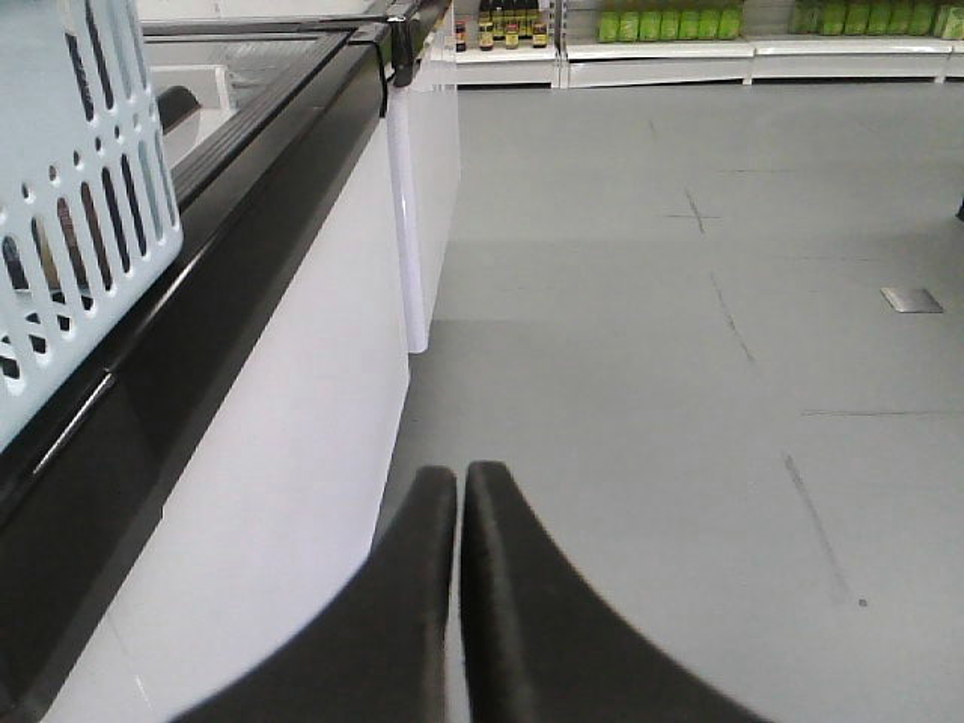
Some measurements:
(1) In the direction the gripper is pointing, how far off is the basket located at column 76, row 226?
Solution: The basket located at column 76, row 226 is 0.173 metres ahead.
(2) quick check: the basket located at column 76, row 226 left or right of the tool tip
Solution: Left, as far as I can tell.
